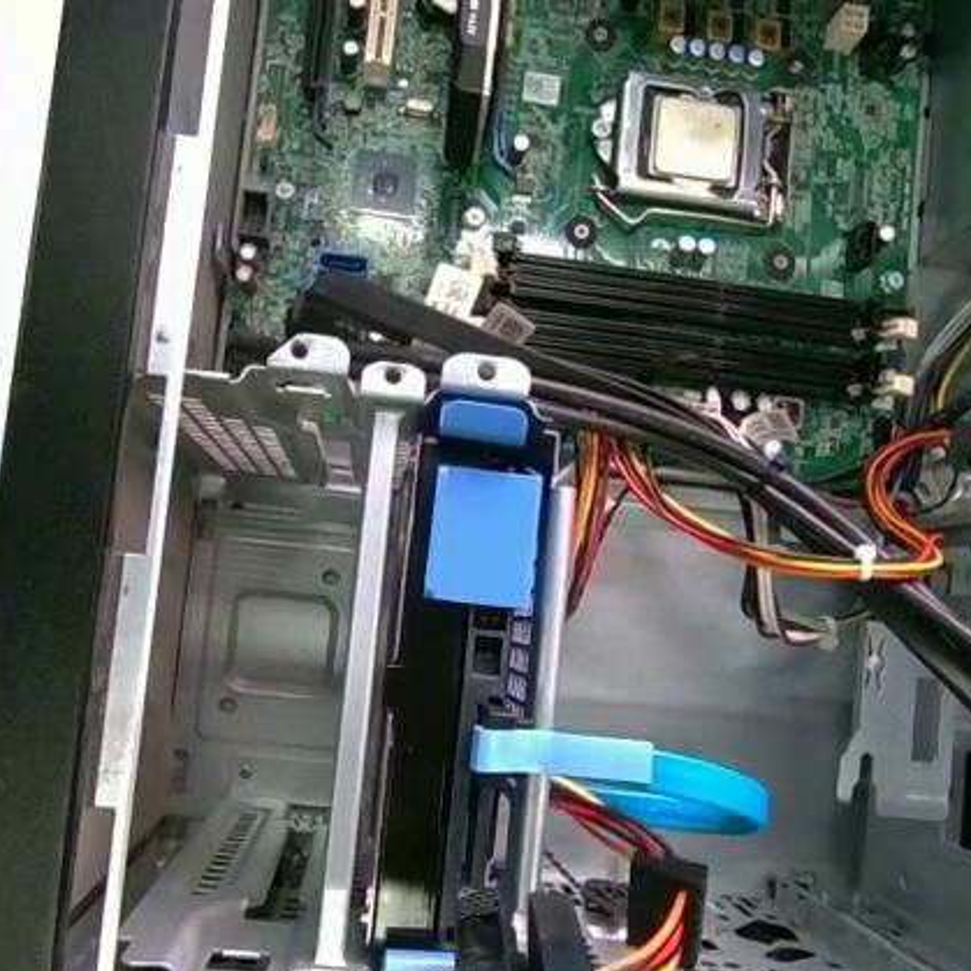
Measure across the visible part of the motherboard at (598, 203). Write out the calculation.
Physical size: about 24.5 cm
Edges: (246, 160), (911, 242)
Size in the image = sqrt((911 - 246)^2 + (242 - 160)^2) = 670 px
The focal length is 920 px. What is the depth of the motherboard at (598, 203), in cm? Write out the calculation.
Depth = focal length * physical size / size in the image = 920 * 24.5 / 670 = 33.6 cm
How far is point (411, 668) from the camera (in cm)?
17.9
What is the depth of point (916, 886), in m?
0.301
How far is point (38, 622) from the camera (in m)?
0.151
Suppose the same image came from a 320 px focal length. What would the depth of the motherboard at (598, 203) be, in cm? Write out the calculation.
Depth = focal length * physical size / size in the image = 320 * 24.5 / 670 = 11.7 cm
